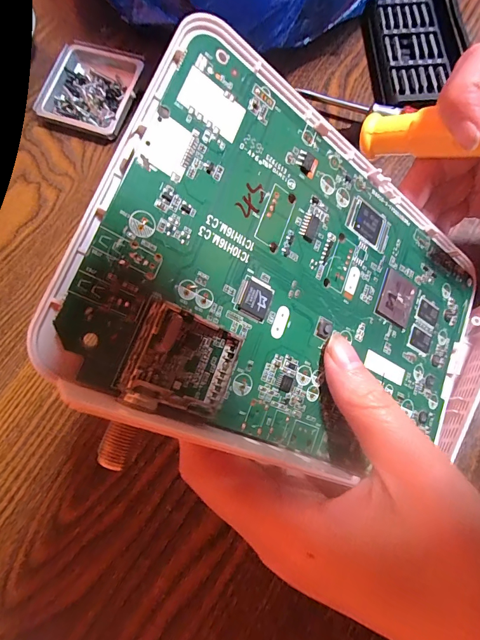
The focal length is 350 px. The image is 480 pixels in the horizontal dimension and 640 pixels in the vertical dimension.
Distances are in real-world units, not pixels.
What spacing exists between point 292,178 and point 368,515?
0.108 m

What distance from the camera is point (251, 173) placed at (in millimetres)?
113

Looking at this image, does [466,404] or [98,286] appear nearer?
[98,286]

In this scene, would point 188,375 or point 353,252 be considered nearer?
point 188,375

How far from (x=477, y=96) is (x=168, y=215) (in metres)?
0.126

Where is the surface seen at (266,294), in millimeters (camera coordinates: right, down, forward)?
(9, -8, 115)

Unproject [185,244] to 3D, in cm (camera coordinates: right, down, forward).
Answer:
(-1.6, -2.2, 10.2)

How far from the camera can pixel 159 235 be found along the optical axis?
0.098 meters

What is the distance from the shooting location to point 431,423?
162 mm

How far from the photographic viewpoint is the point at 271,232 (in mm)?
117

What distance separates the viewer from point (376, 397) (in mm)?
116

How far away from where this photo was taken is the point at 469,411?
7.14 inches

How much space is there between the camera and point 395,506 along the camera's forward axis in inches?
4.07

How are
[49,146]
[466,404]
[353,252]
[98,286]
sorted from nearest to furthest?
1. [98,286]
2. [353,252]
3. [466,404]
4. [49,146]

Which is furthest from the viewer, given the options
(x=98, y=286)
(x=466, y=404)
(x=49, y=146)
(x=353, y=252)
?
(x=49, y=146)

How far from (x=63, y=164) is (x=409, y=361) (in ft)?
0.891

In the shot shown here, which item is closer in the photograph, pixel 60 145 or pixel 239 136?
pixel 239 136

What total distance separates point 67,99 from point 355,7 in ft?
0.759

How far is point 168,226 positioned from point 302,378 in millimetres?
68

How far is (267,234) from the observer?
117mm

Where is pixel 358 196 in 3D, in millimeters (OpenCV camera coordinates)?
(46, -48, 137)

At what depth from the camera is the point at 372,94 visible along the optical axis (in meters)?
0.280

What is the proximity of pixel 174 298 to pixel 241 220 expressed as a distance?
0.033 meters
